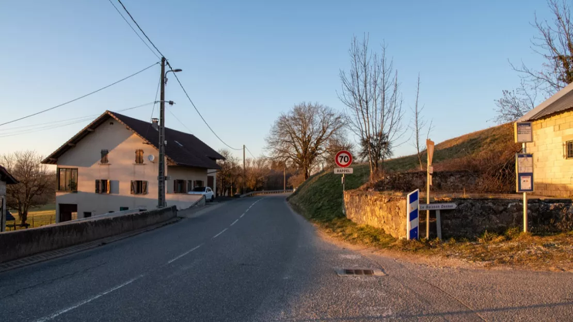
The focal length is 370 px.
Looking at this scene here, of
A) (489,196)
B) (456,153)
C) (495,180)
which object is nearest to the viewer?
(489,196)

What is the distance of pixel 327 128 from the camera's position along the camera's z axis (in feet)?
175

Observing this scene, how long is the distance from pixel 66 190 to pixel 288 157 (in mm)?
27671

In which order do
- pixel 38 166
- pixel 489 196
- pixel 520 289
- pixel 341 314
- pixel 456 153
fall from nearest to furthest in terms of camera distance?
pixel 341 314, pixel 520 289, pixel 489 196, pixel 456 153, pixel 38 166

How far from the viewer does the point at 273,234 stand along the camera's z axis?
1302 centimetres

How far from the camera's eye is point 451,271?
6855mm

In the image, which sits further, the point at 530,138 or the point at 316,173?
the point at 316,173

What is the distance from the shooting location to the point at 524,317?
4.44m

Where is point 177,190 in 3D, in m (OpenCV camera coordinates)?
(-10.12, 2.72, 34.34)

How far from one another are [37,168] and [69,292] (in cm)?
4640

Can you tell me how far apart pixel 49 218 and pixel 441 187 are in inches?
2012

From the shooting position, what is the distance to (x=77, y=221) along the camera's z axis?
11.4 m

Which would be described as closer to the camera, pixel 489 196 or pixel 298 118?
pixel 489 196

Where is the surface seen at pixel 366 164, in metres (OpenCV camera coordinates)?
(8.18, 0.39, 37.56)

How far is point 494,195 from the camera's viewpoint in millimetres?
12453

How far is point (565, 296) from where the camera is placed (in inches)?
203

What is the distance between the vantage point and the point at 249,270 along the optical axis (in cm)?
724

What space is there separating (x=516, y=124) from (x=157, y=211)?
1499cm

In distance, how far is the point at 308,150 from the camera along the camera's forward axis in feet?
173

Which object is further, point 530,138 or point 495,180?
point 495,180

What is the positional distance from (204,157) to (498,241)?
36.7 m

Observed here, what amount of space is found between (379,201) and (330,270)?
15.8ft

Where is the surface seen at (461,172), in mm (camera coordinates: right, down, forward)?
(7568, 502, 15922)
